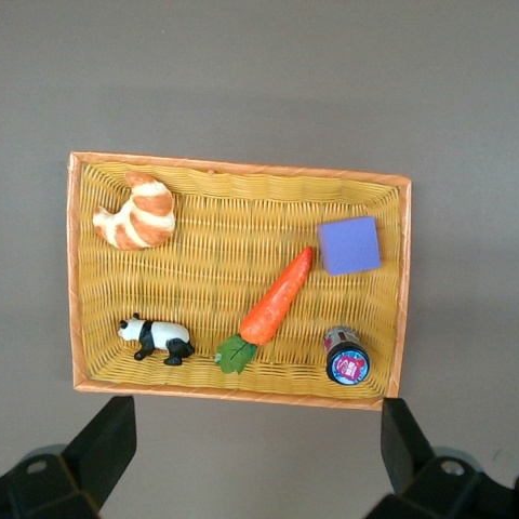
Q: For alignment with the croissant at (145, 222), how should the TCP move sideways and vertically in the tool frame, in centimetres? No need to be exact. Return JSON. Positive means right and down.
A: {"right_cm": -15, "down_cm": -8}
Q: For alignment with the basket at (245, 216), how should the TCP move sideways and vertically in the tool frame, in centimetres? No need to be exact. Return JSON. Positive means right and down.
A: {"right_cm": -4, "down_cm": -9}
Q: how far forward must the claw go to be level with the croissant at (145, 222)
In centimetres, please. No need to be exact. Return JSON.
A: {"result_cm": 34}
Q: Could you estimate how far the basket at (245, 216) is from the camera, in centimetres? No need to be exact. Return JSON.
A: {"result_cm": 54}
